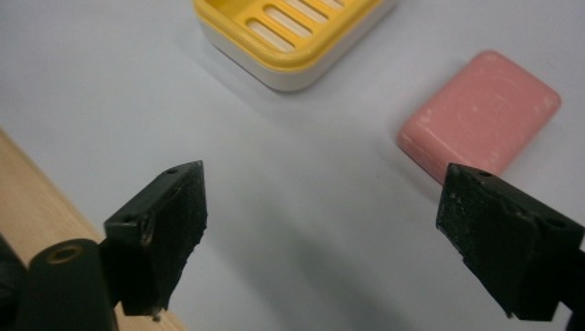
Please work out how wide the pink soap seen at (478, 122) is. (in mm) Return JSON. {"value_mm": 50}
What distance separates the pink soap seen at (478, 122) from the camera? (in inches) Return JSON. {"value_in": 6.1}
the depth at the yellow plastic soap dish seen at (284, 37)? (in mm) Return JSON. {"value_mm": 200}
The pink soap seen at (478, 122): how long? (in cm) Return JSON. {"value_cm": 7.7}
